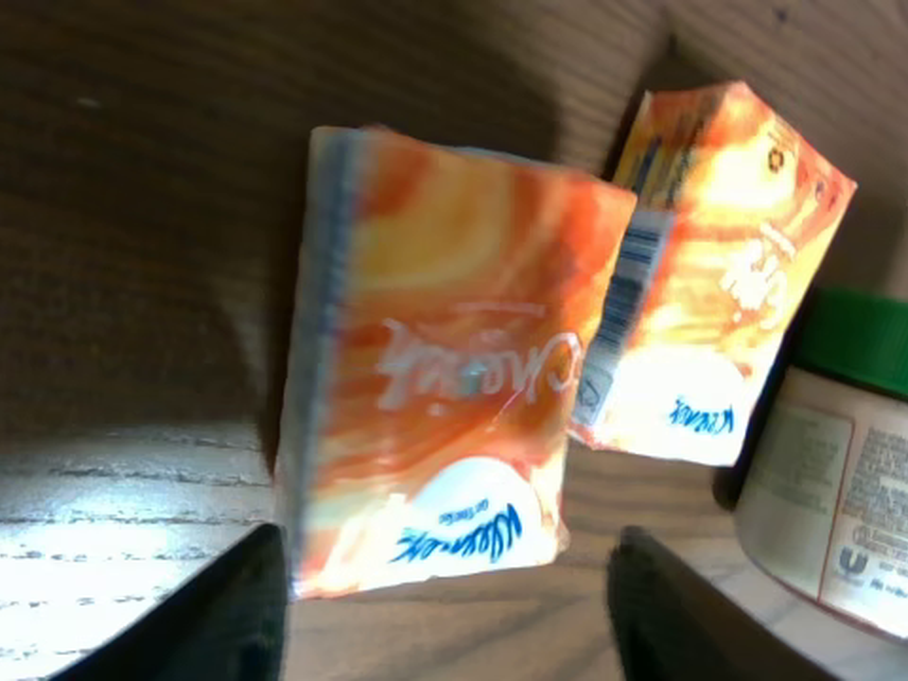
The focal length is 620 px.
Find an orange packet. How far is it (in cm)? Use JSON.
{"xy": [744, 195], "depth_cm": 12.1}
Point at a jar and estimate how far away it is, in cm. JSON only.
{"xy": [890, 504], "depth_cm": 15.2}
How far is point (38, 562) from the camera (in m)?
0.101
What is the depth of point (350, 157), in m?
0.082
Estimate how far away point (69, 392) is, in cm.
9.6
